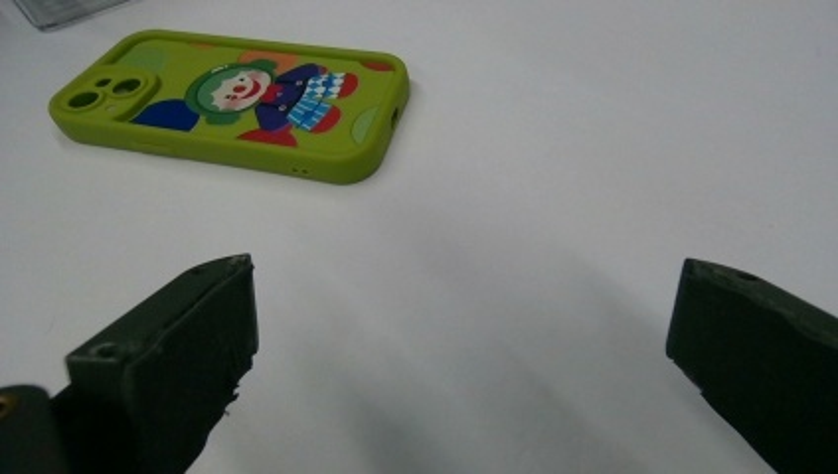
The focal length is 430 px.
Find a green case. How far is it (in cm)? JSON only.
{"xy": [277, 107], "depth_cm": 18.6}
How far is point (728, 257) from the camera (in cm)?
14.8
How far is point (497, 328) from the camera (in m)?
0.136
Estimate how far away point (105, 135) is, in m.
0.183
